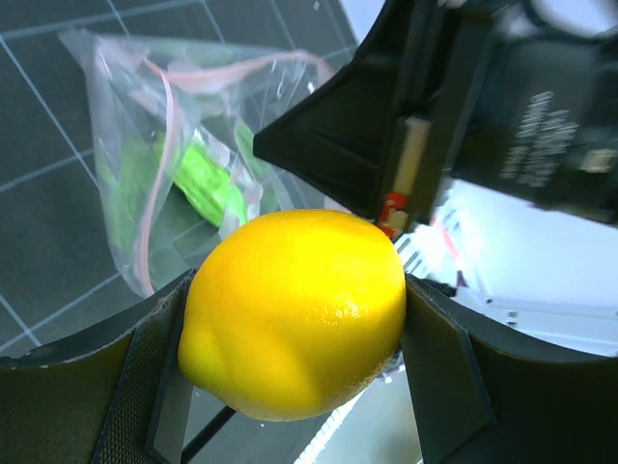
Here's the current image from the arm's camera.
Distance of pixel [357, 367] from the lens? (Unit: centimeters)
10.3 cm
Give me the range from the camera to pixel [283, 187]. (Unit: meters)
0.481 m
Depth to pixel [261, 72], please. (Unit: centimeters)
47.3 cm
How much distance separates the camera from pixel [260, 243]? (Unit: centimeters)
10.9 cm
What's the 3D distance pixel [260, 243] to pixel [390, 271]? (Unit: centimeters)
4.0 cm
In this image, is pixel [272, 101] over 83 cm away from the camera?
no
